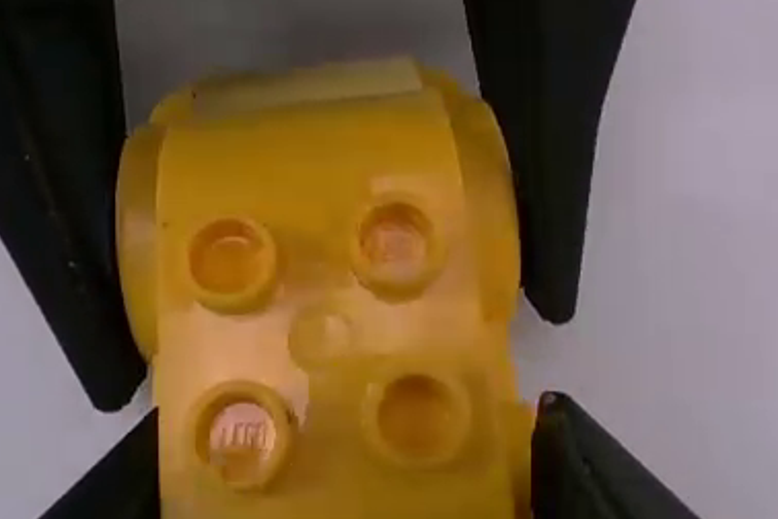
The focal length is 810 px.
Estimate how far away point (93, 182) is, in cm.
10.6
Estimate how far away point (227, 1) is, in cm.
15.9
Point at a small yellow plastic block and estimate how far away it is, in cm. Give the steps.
Pixel: (320, 223)
Endpoints: (152, 367), (507, 342)
Size in the image = √((507 - 152)² + (367 - 342)²) = 356 px
Physical size ≈ 3.7 cm
Distance = focal length × physical size / size in the image = 810 × 3.7 / 356 = 8.4 cm
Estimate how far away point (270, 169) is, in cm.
8.8
